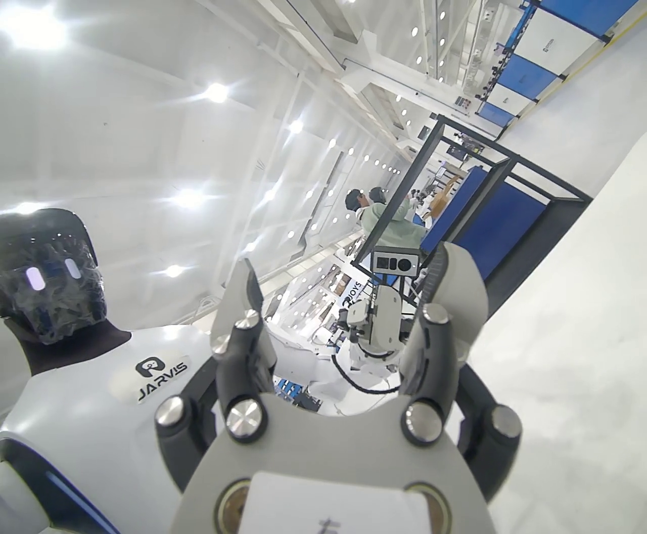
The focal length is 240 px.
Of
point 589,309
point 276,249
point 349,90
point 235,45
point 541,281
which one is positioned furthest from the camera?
point 276,249

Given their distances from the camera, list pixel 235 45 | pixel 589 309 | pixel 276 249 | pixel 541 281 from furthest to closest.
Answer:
pixel 276 249
pixel 235 45
pixel 541 281
pixel 589 309

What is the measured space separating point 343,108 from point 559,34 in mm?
3724

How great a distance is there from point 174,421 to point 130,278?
4469 mm

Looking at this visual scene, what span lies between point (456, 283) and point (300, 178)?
5.613m

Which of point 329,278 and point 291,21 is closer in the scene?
point 291,21

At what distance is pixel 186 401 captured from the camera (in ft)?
0.234

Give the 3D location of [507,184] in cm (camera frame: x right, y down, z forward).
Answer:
(107.4, -43.7, 143.8)

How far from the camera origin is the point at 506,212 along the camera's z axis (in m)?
1.461

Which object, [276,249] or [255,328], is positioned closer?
[255,328]

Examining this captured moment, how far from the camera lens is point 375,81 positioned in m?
4.664

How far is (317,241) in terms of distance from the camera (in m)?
7.046

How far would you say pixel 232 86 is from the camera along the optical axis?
321.2cm

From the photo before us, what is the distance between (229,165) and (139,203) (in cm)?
141.3

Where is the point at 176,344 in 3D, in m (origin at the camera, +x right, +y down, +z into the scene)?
(-0.249, 0.141, 0.380)

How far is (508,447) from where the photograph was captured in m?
0.062

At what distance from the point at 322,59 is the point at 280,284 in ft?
15.105

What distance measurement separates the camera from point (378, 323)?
22.9cm

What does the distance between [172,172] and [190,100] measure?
94.2 cm

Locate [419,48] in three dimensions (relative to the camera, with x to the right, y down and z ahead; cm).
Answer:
(203.2, -475.4, 530.1)

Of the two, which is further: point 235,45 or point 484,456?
point 235,45

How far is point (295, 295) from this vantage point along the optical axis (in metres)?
6.247

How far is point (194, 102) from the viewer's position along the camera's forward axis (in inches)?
116.22
